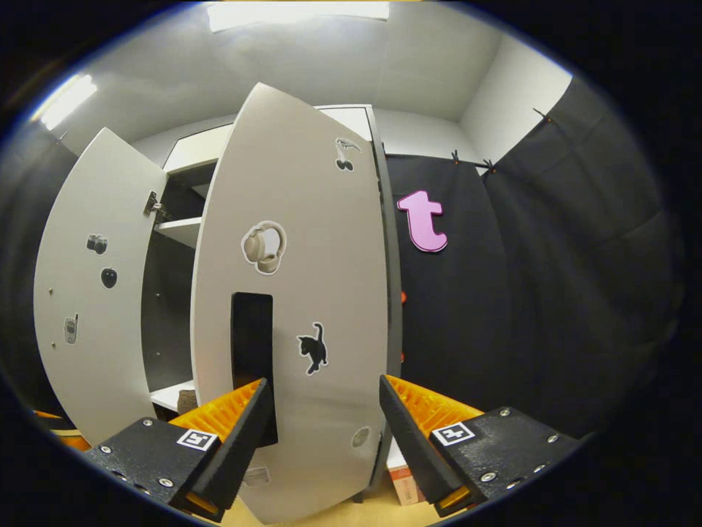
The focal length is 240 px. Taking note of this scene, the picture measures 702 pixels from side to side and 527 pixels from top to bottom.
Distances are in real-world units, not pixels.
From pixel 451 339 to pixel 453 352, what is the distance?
5.7 cm

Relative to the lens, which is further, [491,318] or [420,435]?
[491,318]

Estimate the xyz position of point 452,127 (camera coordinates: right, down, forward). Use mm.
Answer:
(871, -1242, 1471)

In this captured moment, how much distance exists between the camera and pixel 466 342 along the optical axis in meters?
0.73

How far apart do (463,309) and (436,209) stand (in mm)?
436

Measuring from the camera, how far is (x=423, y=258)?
81.0 cm

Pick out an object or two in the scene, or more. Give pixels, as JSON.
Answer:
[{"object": "black vertical handle", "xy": [251, 351]}]

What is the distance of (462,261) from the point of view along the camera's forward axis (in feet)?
2.63

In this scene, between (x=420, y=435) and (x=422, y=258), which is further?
(x=422, y=258)

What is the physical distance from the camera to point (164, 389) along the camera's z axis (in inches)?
13.27

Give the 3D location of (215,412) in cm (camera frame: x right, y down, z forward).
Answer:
(-6.7, 8.8, 8.2)

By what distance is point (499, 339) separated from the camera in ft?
2.32

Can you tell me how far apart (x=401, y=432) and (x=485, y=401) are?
0.90m

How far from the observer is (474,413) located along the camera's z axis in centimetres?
7.8

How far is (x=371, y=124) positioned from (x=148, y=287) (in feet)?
1.97

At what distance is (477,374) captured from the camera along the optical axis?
27.00 inches

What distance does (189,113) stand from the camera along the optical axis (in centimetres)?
112.4

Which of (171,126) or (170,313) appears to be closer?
(170,313)
